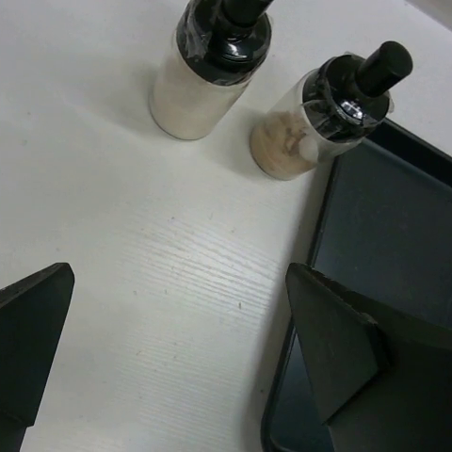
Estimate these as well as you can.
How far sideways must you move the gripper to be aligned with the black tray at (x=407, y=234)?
right by 23.3 centimeters
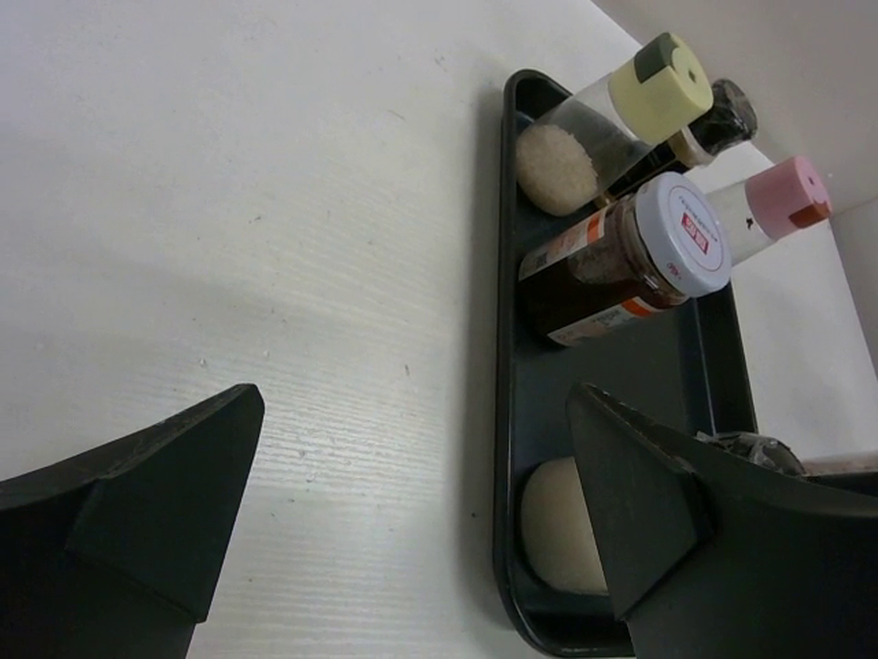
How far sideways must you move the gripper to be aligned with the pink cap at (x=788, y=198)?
right by 23.8 centimeters
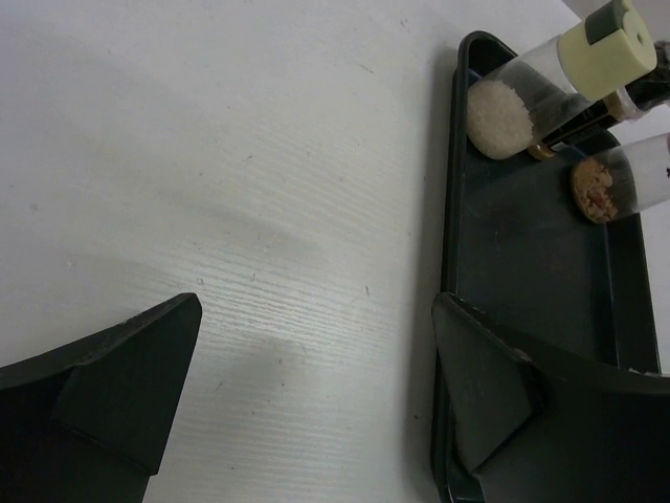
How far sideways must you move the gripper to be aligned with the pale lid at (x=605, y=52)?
right by 16.3 centimeters
